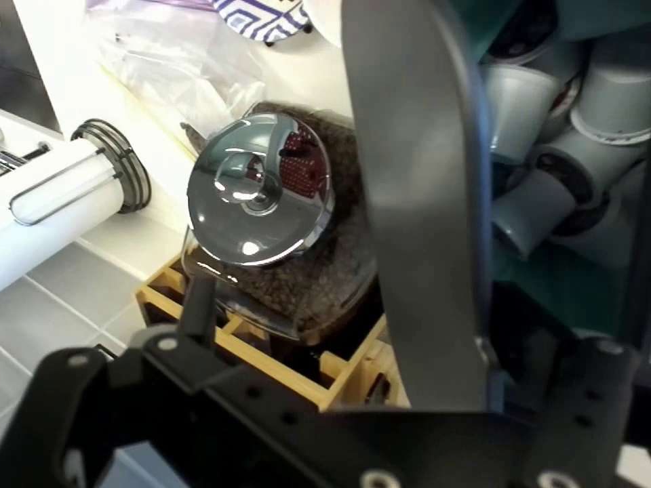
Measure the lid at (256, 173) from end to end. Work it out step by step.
Real span ~ 12.3 cm
Edge pixels: (250, 116), (267, 263)
Span in pixels = sqrt((267 - 250)**2 + (263 - 116)**2) = 148 px
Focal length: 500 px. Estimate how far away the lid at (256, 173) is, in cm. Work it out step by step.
Depth = focal length * real span / span in pixels = 500 * 12.3 / 148 = 41.6 cm
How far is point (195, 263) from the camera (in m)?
0.463
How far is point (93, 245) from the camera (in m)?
0.839
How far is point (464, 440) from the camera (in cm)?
8.8
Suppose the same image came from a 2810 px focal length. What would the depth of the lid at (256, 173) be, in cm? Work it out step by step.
Depth = focal length * real span / span in pixels = 2810 * 12.3 / 148 = 233.5 cm
